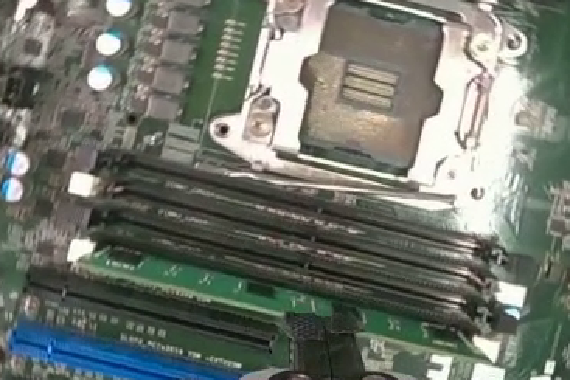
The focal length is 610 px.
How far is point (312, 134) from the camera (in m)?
0.22
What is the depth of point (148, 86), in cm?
21.8
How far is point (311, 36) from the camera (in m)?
0.21
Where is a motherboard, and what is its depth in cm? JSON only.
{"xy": [281, 59], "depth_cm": 21.3}
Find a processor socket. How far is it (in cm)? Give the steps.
Position in the image: (375, 70)
Opposite edges: (255, 62), (488, 103)
Size in pixels = √((488 − 255)² + (103 − 62)²) = 237 px
Physical size ≈ 8.4 cm
Depth = focal length × physical size ÷ size in pixels = 610 × 8.4 ÷ 237 = 21.6 cm
